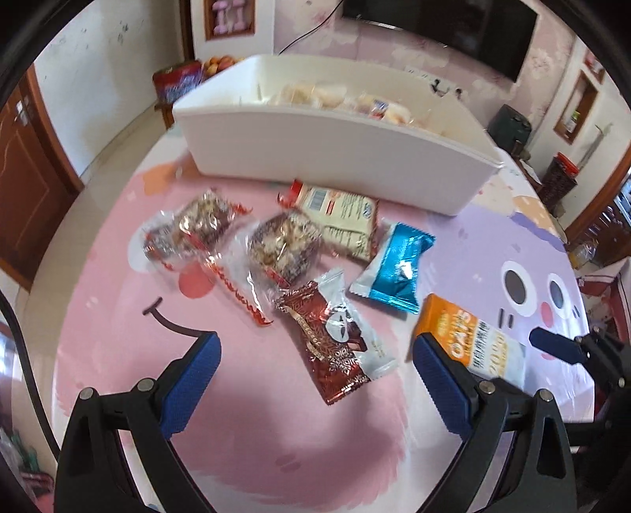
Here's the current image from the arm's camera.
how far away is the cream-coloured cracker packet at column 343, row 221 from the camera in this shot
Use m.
approx. 0.193 m
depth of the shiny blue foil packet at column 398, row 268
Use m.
approx. 0.166 m
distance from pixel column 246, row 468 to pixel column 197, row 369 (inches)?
approx. 3.6 in
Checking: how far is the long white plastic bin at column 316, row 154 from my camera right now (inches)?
approx. 7.4 in
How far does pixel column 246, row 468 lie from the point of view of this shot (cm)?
approx. 11.1 cm
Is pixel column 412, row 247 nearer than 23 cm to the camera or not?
yes
